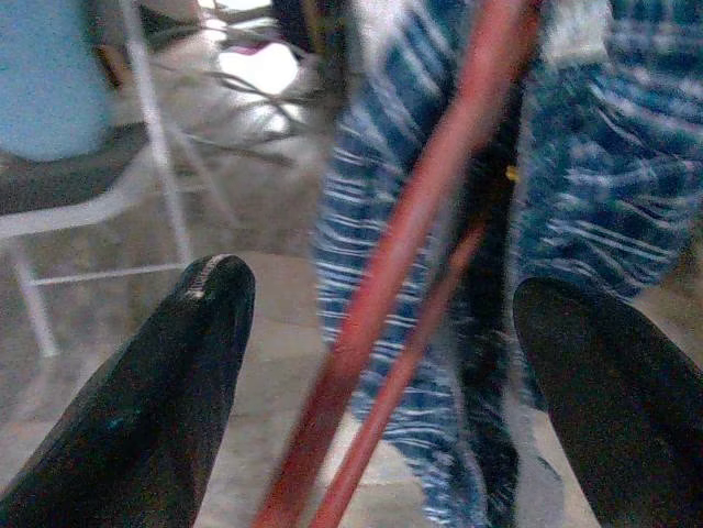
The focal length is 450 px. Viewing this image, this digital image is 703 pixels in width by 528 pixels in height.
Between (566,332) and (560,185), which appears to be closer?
(566,332)

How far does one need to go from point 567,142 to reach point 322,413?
14.2 centimetres

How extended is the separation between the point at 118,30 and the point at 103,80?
0.107 m

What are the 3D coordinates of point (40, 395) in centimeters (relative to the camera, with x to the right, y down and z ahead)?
(-71.7, 29.7, 100.8)

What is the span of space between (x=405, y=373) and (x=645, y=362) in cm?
11.7

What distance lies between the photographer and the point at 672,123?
0.158 m

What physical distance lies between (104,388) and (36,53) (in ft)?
3.519

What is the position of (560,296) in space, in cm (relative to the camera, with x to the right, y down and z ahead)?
(3.9, 0.6, 8.4)

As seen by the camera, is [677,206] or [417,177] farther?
[677,206]

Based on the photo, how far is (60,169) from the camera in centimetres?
90.6

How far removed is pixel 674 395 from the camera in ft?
0.198

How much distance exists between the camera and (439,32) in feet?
0.527

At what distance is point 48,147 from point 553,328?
3.637 ft

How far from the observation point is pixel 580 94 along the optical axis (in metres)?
0.164

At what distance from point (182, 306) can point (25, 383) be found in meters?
1.252

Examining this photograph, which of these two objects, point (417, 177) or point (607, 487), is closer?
point (607, 487)

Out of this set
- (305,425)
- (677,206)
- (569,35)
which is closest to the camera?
(305,425)

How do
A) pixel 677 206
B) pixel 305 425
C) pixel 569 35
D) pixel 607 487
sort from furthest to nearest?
pixel 677 206 → pixel 569 35 → pixel 305 425 → pixel 607 487

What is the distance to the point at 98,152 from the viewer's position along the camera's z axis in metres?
0.935

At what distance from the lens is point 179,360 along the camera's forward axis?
6.4 centimetres

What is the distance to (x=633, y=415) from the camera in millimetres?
65

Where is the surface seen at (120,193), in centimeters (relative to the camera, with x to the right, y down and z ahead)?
(-44.8, -13.6, 84.4)

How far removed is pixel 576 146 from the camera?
0.579 ft
